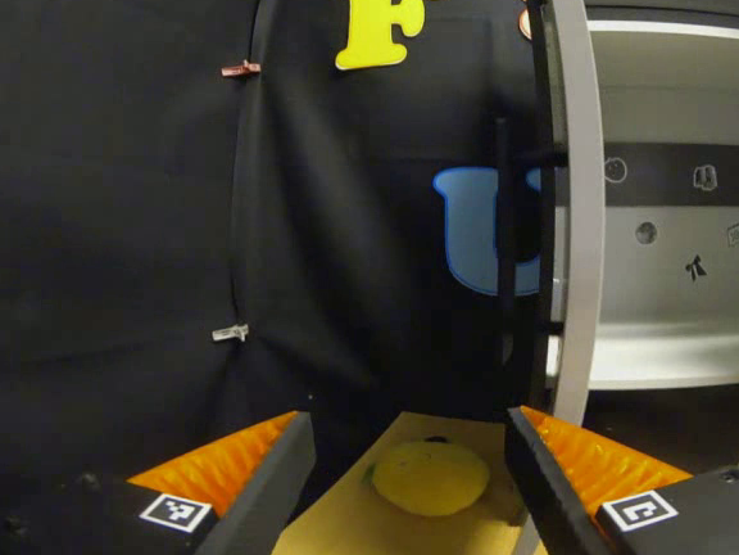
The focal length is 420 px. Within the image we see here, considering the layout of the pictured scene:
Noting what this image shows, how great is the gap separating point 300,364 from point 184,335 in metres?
0.312

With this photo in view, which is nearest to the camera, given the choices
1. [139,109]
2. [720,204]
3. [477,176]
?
[720,204]

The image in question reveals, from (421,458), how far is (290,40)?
3.673 feet

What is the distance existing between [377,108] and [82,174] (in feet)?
2.149

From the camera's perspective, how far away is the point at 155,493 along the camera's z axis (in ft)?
0.268

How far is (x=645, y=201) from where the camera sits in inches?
20.88

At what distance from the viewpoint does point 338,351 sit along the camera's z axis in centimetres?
98.1

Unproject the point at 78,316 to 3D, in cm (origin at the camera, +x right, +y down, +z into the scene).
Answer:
(-48.6, 9.3, 56.1)

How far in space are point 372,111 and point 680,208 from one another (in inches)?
27.38

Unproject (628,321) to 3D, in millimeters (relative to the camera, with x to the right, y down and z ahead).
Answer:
(414, 96, 570)

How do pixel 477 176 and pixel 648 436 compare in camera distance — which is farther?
pixel 477 176

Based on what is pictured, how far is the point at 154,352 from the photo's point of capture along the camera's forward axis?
0.705 m

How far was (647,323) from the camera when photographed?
54.1 cm

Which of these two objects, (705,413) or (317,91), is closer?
(705,413)

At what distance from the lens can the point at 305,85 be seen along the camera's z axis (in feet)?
2.948

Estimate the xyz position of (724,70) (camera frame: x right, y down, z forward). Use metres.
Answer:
(0.501, -0.314, 0.342)

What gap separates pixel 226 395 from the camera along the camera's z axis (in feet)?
2.861

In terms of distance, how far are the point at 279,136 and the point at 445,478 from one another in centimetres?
88.4

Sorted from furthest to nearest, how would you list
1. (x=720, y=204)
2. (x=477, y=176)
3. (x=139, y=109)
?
(x=477, y=176)
(x=139, y=109)
(x=720, y=204)

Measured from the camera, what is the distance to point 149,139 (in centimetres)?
66.9

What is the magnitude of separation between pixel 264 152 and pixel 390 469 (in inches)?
31.54

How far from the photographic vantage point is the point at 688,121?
0.467 meters

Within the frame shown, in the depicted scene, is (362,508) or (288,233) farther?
(288,233)
